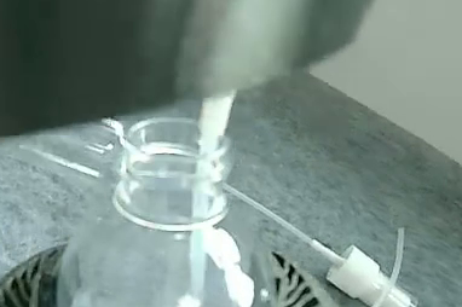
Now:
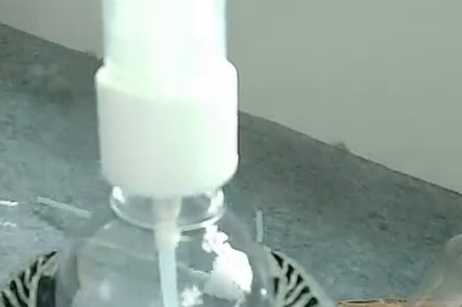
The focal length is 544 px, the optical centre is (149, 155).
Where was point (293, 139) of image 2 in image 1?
[442, 163]
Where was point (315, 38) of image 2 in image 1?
out of view
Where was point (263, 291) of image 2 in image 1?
on the gripper
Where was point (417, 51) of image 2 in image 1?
out of view
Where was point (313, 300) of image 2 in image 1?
on the gripper
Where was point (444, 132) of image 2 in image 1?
out of view
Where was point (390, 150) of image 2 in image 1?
out of view
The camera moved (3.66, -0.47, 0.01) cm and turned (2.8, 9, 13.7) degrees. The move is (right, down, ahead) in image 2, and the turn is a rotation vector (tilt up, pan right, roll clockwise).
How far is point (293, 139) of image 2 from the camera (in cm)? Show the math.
In image 1: (442, 163)
Lens distortion: small
With the camera's turn undone = (442, 163) rotated by (-2.8, -9, -13.7) degrees = (337, 133)
Parallax in x = 337 - 293 = 44 px
Pixels from centre = 337 - 149 = 188 px
Depth = (focal length * move right - pixels from centre * move ahead) / parallax = (544 * 3.66 - 188 * 0.01) / 44 = (1991.04 - 1.88) / 44 = 1989.16 / 44 = 45.2 cm
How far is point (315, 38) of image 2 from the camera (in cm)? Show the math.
In image 1: out of view, so can't triangulate
Estimated depth: about 43.1 cm
